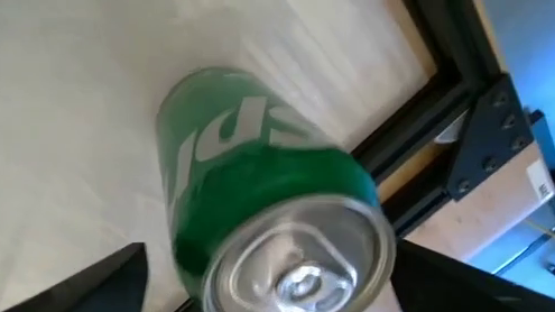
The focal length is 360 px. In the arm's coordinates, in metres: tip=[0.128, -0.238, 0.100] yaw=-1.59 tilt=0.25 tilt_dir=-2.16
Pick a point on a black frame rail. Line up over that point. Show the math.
Black frame rail: pixel (440, 67)
Where the gripper would land: (269, 261)
Error right in the picture ≈ 0.133 m
Error up in the picture ≈ 0.037 m
Picture right, in the arm's axes = (cos(yaw), sin(yaw)) = (cos(-1.59), sin(-1.59)) = (-0.019, -1.000)
Picture up, in the arm's axes = (-sin(yaw), cos(yaw)) = (1.000, -0.019)
Move = error right * picture right + error up * picture up = 0.133 * (-0.019, -1.000) + 0.037 * (1.000, -0.019) = (0.034, -0.134) m
Goal = tip + move = (0.128, -0.238) + (0.034, -0.134) = (0.162, -0.372) m
Distance to move = sqrt(0.034^2 + (-0.134)^2) = 0.138 m
Already lined up (within 0.02 m)? 0.138 >= 0.02, so no
